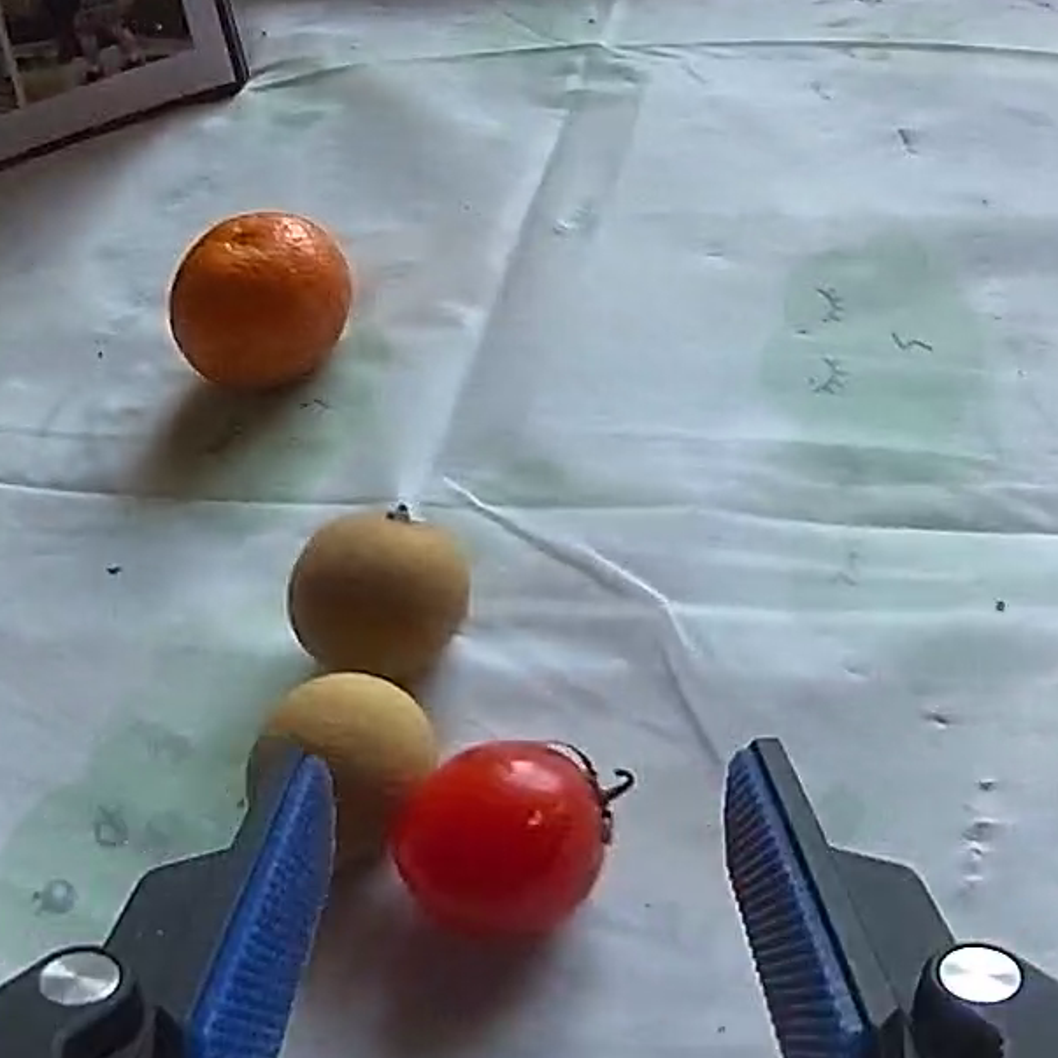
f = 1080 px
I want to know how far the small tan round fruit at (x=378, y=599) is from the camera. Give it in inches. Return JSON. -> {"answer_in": 6.3}
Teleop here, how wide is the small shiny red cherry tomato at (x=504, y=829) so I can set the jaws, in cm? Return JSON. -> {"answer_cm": 2.6}
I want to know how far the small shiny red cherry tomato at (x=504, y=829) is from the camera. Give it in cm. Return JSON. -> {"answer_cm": 12.8}
